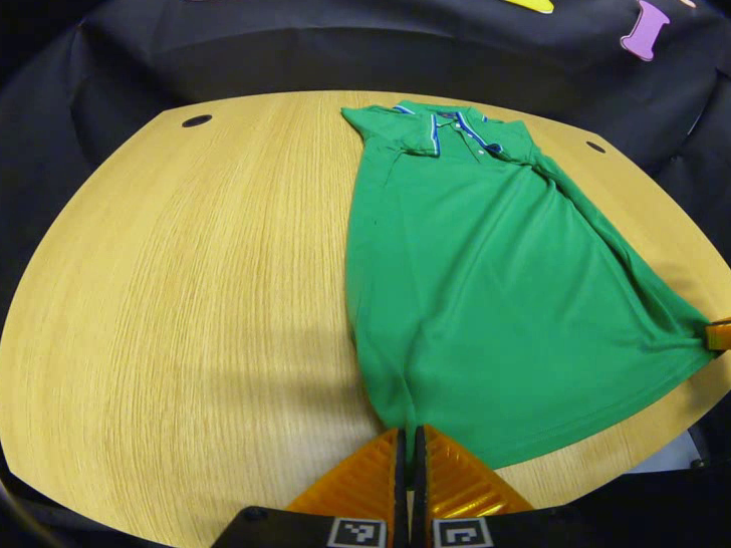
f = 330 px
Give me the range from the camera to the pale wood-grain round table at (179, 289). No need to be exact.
About 21 centimetres.

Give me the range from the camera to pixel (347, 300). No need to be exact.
About 21 centimetres.

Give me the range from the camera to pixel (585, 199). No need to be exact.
About 31 centimetres.

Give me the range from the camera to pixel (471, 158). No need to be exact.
About 36 centimetres.

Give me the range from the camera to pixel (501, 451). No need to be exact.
About 14 centimetres.

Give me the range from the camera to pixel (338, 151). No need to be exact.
About 35 centimetres.

